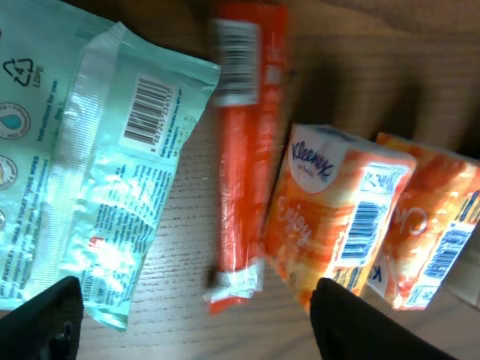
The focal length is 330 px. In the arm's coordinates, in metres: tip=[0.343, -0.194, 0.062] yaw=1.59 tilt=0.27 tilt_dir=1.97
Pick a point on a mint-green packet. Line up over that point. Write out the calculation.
Mint-green packet: pixel (97, 96)
Spot straight below the gripper: (164, 219)
Gap right in the picture ~ -0.023 m
Gap up in the picture ~ 0.051 m
Picture right, in the arm's axes = (cos(yaw), sin(yaw)) = (cos(1.59), sin(1.59)) = (-0.019, 1.000)
Picture up, in the arm's axes = (-sin(yaw), cos(yaw)) = (-1.000, -0.019)
Move = gap right * picture right + gap up * picture up = -0.023 * (-0.019, 1.000) + 0.051 * (-1.000, -0.019) = (-0.051, -0.024) m
New position = tip + move = (0.343, -0.194) + (-0.051, -0.024) = (0.292, -0.218) m
Distance to move = sqrt((-0.051)**2 + (-0.024)**2) = 0.056 m
Lined up before moving (within 0.02 m)? 0.056 >= 0.02, so no
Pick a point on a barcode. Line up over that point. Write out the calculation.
Barcode: pixel (237, 89)
Spot straight below the gripper: (164, 219)
Gap right in the picture ~ 0.036 m
Gap up in the picture ~ 0.052 m
Picture right, in the arm's axes = (cos(yaw), sin(yaw)) = (cos(1.59), sin(1.59)) = (-0.019, 1.000)
Picture up, in the arm's axes = (-sin(yaw), cos(yaw)) = (-1.000, -0.019)
Move = gap right * picture right + gap up * picture up = 0.036 * (-0.019, 1.000) + 0.052 * (-1.000, -0.019) = (-0.053, 0.035) m
New position = tip + move = (0.343, -0.194) + (-0.053, 0.035) = (0.290, -0.159) m
Distance to move = sqrt((-0.053)**2 + 0.035**2) = 0.064 m
Lined up before moving (within 0.02 m)? 0.064 >= 0.02, so no
